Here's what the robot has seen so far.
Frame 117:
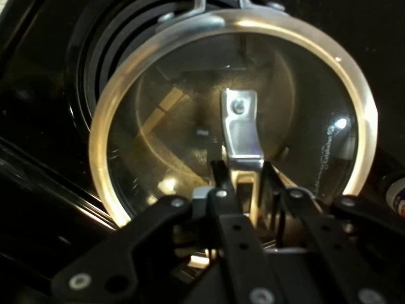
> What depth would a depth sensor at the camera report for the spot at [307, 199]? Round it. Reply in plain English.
Along the camera's viewing axis, the spot at [307, 199] is 13 cm out.
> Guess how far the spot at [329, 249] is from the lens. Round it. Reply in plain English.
The image puts the spot at [329, 249] at a depth of 9 cm.
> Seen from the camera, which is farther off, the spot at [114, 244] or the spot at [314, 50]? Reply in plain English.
Comparing the spot at [314, 50] and the spot at [114, 244], the more distant object is the spot at [314, 50].
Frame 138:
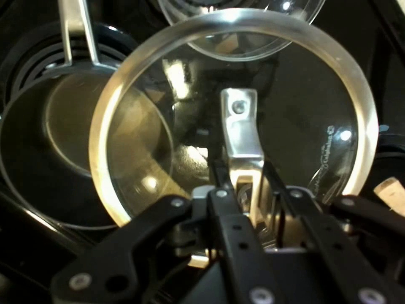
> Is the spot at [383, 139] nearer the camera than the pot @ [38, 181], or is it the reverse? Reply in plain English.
Out of the spot at [383, 139] and the pot @ [38, 181], closest to the camera is the pot @ [38, 181].
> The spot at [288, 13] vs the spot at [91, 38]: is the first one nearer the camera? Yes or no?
No
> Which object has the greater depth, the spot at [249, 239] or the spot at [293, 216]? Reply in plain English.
From the camera's viewpoint, the farther of the spot at [249, 239] and the spot at [293, 216] is the spot at [293, 216].
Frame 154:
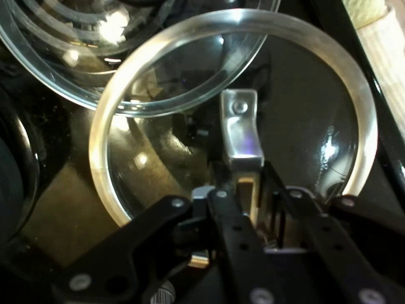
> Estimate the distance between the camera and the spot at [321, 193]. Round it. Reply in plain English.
From where the picture was taken, the spot at [321, 193] is about 21 cm away.
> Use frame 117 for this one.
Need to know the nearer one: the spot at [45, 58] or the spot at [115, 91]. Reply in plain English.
Depth-wise, of the spot at [45, 58] and the spot at [115, 91], the nearer is the spot at [115, 91].
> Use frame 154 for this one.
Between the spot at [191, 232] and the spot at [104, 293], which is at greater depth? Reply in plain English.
When the spot at [191, 232] and the spot at [104, 293] are compared by camera distance, the farther is the spot at [191, 232].
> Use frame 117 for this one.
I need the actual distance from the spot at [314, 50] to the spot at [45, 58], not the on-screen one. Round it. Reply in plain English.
A string stretched from the spot at [314, 50] to the spot at [45, 58] would measure 24 cm.
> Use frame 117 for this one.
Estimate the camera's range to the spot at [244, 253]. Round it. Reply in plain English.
The estimated depth of the spot at [244, 253] from the camera is 9 cm.
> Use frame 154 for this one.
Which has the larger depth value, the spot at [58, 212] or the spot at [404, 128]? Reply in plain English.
Of the spot at [58, 212] and the spot at [404, 128], the one with the larger depth is the spot at [404, 128].
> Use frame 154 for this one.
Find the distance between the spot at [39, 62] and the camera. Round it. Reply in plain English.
Looking through the camera, the spot at [39, 62] is about 22 cm away.
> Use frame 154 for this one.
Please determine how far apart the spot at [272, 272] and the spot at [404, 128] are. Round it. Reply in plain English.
Straight-line distance, the spot at [272, 272] to the spot at [404, 128]: 39 cm.
